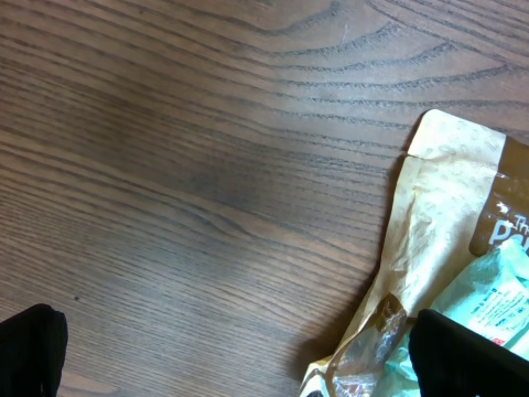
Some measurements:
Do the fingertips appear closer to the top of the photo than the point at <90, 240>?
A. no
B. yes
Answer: A
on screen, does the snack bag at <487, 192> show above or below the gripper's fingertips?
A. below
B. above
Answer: B
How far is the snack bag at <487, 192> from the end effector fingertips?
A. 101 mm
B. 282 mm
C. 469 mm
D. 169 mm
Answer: D
